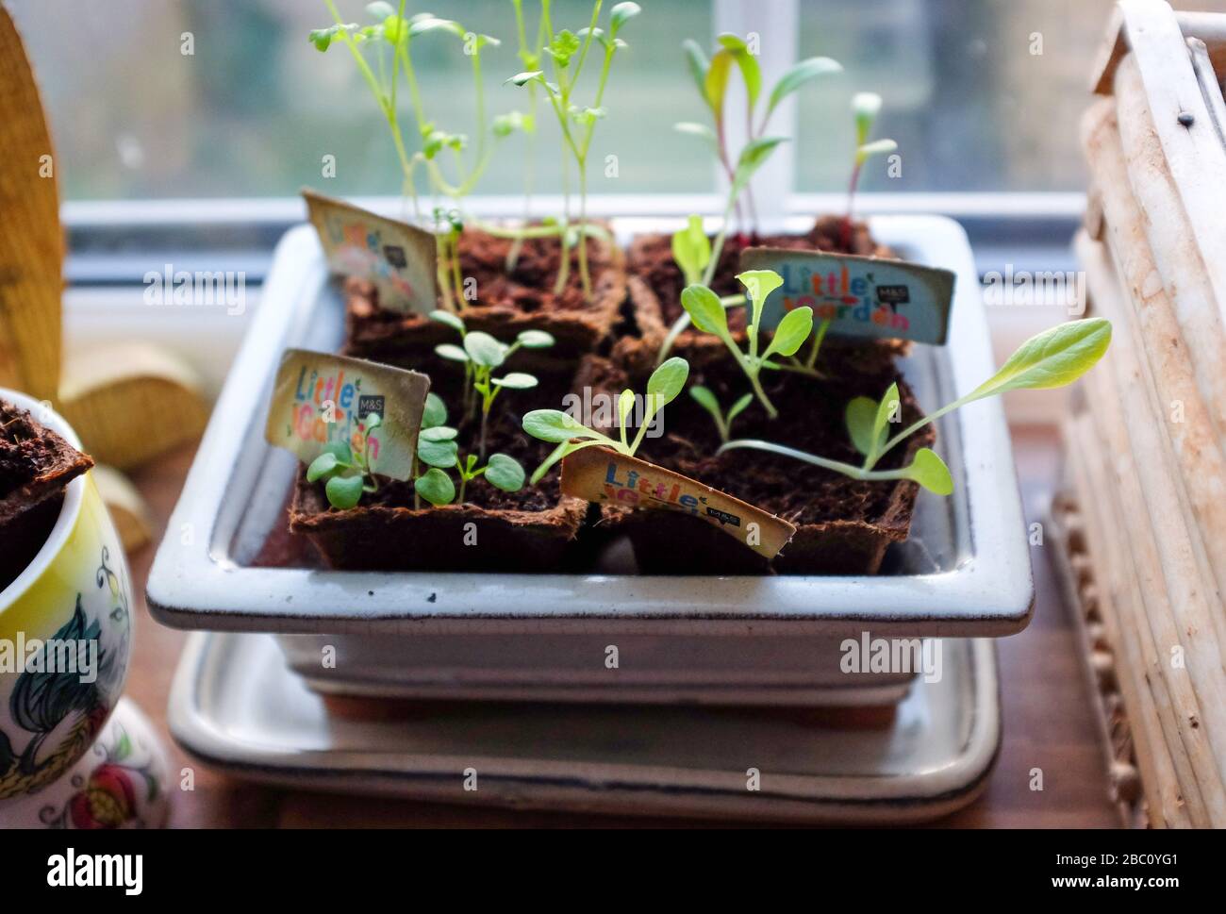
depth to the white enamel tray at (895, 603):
269 mm
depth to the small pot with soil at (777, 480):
290 mm
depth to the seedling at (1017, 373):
267 mm
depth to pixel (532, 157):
404 mm
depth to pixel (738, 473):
292 mm
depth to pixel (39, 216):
296 mm
